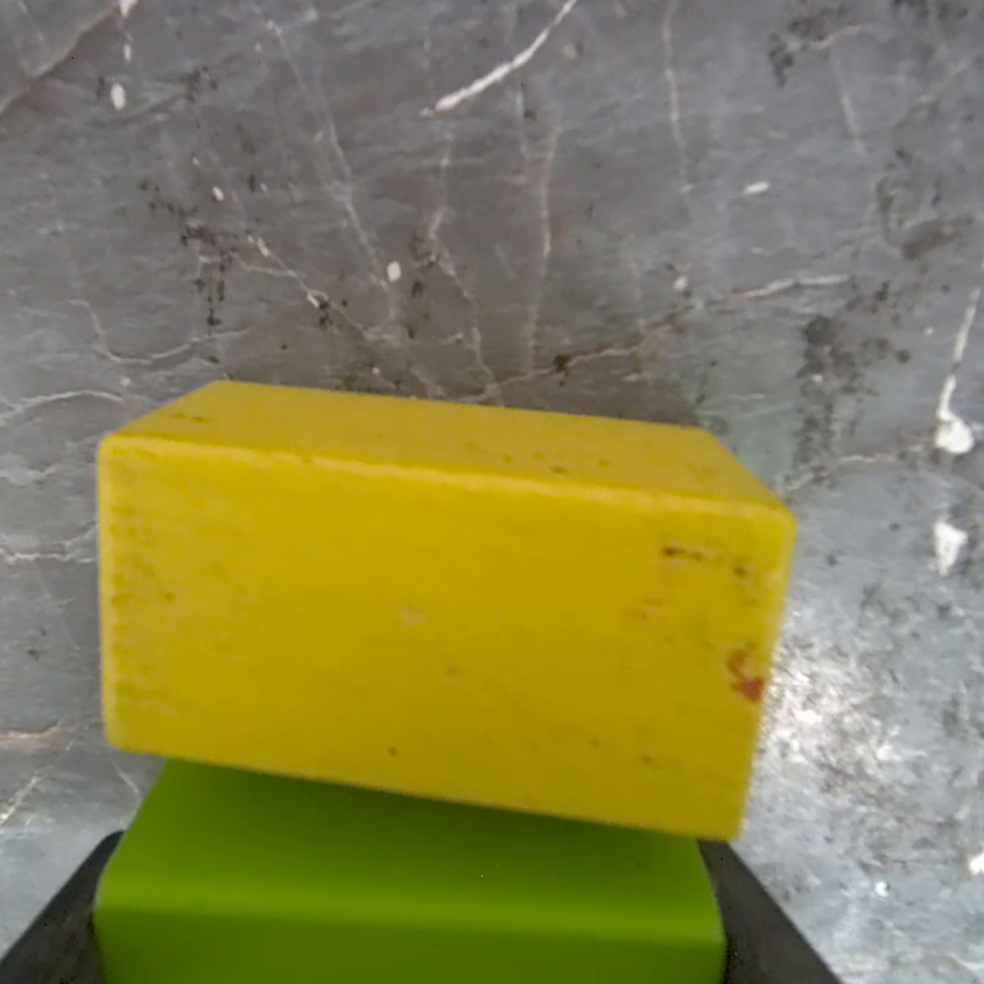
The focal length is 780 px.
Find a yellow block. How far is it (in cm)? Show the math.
Position in the image: (421, 597)
Endpoints: (99, 546), (772, 644)
Apparent size = sqrt((772 - 99)^2 + (644 - 546)^2) = 680 px
True size ≈ 5.8 cm
Distance from the camera = focal length * true size / apparent size = 780 * 5.8 / 680 = 6.7 cm
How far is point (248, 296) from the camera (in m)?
0.093
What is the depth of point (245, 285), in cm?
9.3
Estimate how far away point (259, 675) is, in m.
0.071
